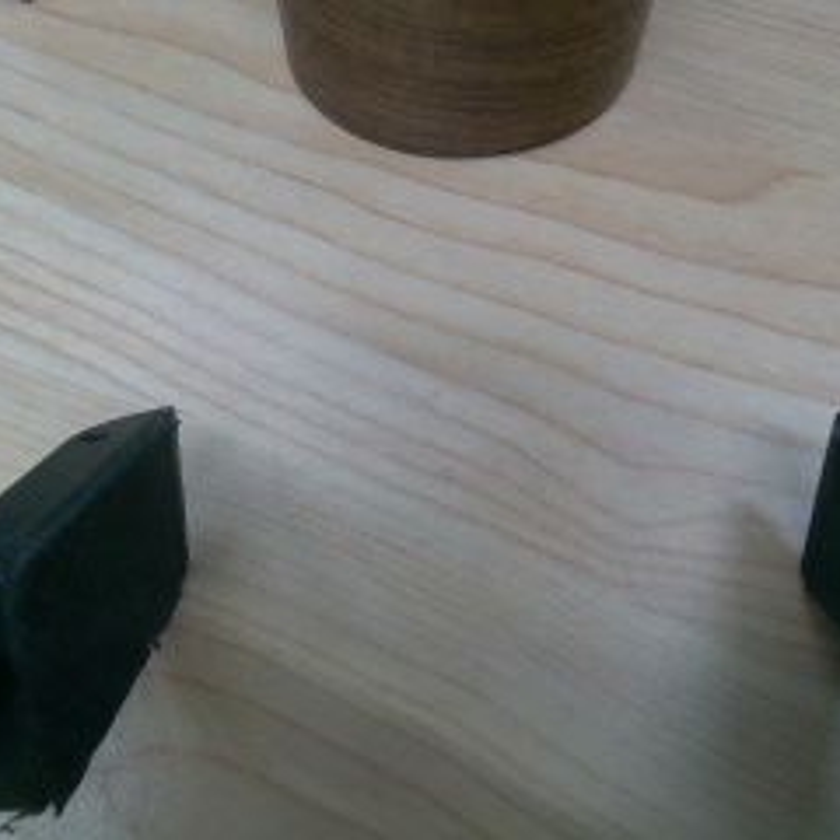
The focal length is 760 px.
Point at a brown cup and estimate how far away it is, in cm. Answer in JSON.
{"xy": [449, 78], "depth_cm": 12.1}
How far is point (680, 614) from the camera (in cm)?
10.0
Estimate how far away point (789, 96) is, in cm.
14.4
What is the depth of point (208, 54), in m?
0.150
